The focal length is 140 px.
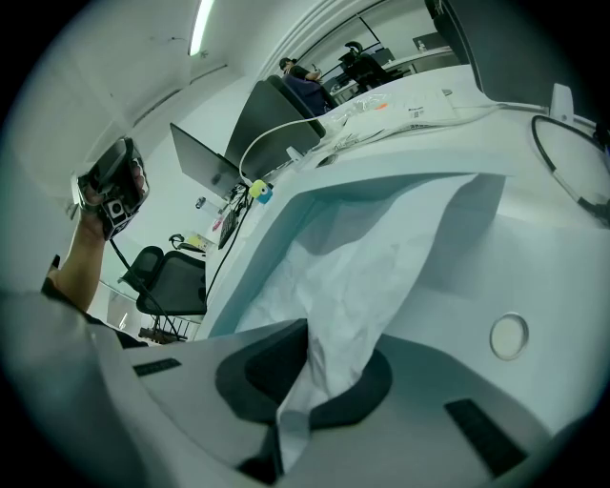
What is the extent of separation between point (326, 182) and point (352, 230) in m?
0.056

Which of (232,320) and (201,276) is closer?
(232,320)

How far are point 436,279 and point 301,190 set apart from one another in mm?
148

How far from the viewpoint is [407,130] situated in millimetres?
172

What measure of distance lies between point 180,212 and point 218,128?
178.9 cm

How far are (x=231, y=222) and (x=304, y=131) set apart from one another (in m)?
0.504

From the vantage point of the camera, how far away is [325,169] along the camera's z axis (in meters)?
0.143

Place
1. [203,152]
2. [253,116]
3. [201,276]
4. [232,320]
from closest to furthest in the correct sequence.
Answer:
1. [232,320]
2. [253,116]
3. [203,152]
4. [201,276]

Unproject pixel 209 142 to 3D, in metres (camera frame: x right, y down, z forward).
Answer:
(-1.887, -1.994, 2.067)

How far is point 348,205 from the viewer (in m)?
0.162

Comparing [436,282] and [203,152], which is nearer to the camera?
[436,282]

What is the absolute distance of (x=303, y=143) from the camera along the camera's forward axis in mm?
393

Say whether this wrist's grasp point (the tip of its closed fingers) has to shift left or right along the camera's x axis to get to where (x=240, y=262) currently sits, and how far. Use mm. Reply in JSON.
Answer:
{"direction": "left", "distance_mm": 78}

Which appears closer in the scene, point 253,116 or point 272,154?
point 253,116

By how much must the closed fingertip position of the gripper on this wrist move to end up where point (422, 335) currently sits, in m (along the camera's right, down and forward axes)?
(0.082, 0.004, -0.036)

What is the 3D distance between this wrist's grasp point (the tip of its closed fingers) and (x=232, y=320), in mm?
116

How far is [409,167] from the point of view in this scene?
0.075 metres

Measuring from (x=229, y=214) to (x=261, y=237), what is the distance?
83.6cm

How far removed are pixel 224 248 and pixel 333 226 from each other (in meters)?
0.545

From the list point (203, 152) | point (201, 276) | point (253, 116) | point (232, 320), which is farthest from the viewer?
point (201, 276)

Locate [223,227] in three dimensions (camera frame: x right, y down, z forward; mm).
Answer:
(-485, -113, 751)

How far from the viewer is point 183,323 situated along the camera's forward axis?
6.765 ft

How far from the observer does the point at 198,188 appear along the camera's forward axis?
2128 mm

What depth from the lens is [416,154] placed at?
7.6 cm

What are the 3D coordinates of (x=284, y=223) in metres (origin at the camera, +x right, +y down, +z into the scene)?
(-0.029, -0.028, 0.170)

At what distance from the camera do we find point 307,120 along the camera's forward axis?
25.1cm

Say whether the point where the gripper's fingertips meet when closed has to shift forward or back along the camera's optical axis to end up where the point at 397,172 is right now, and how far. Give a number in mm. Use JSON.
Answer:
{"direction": "back", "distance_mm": 27}
